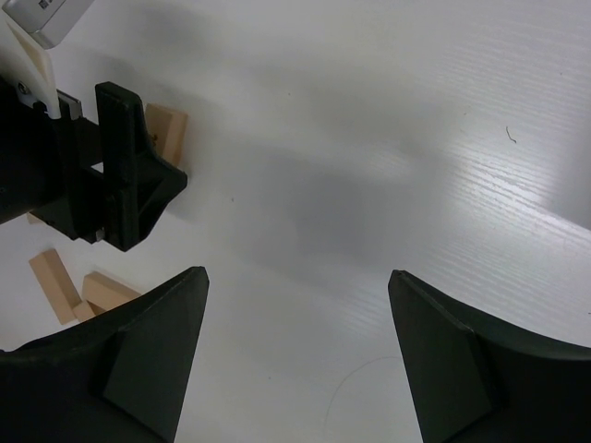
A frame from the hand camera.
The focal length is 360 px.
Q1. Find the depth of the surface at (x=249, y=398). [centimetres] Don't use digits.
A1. Thirty-three centimetres

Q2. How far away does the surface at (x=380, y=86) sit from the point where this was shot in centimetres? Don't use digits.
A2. Twenty-four centimetres

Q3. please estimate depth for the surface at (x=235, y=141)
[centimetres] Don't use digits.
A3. Twenty-eight centimetres

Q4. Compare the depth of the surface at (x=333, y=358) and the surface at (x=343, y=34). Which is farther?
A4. The surface at (x=333, y=358)

